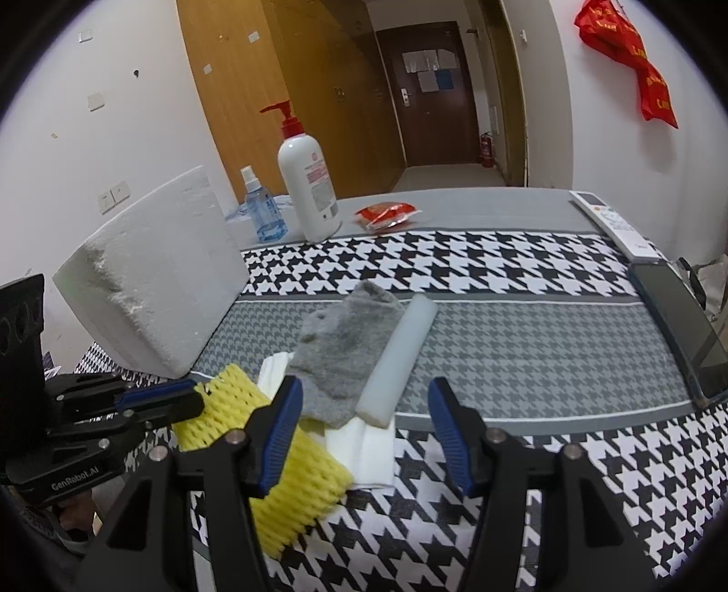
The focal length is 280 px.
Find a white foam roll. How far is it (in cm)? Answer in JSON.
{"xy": [382, 391], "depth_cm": 16.2}
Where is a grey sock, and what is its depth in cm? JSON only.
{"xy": [342, 340], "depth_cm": 16.1}
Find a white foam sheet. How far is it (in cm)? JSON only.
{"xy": [155, 280], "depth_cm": 19.5}
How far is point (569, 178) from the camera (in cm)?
88.7
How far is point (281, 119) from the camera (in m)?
1.148
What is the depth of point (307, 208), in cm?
33.6
